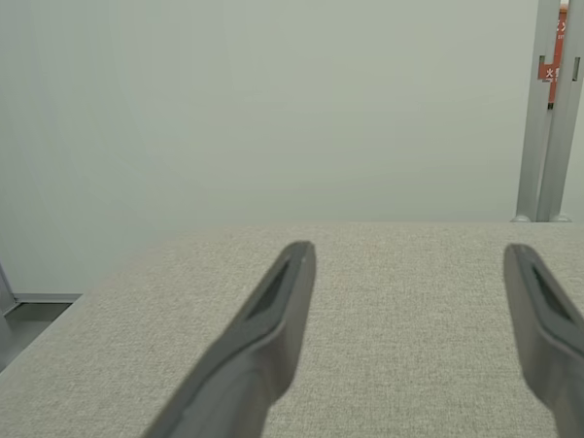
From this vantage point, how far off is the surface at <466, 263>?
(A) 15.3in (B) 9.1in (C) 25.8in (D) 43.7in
(A)

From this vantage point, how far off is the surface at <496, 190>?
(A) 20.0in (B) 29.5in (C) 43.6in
(B)

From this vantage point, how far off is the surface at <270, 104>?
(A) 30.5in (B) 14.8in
(A)

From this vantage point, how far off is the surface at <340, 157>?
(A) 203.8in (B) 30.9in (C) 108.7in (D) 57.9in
(B)

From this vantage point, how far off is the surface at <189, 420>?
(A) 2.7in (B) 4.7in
(A)

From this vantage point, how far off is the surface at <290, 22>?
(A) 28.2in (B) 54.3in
(A)

